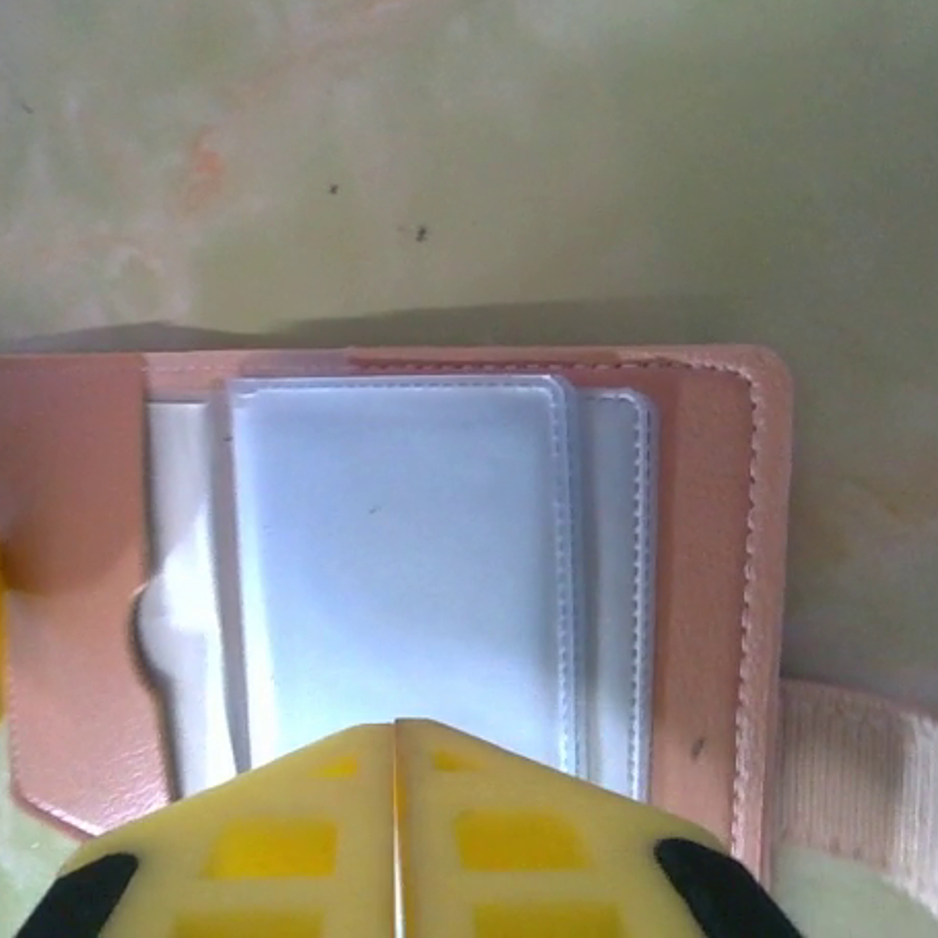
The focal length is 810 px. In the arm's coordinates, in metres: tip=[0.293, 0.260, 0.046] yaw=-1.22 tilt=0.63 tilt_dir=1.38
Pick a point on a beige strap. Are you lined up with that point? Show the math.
Beige strap: pixel (910, 792)
Going straight down, the gripper lands at: (493, 674)
Gap right in the picture: about 0.051 m
Gap up in the picture: about -0.007 m
Picture right, in the arm's axes = (cos(yaw), sin(yaw)) = (cos(-1.22), sin(-1.22)) = (0.344, -0.939)
Picture up, in the arm's axes = (-sin(yaw), cos(yaw)) = (0.939, 0.344)
Move = gap right * picture right + gap up * picture up = 0.051 * (0.344, -0.939) + (-0.007) * (0.939, 0.344) = (0.011, -0.050) m
Target = tip + move = (0.293, 0.260) + (0.011, -0.050) = (0.304, 0.210) m
Length of the move = sqrt(0.011^2 + (-0.050)^2) = 0.051 m
Lined up (within 0.02 m)? 0.051 >= 0.02, so no
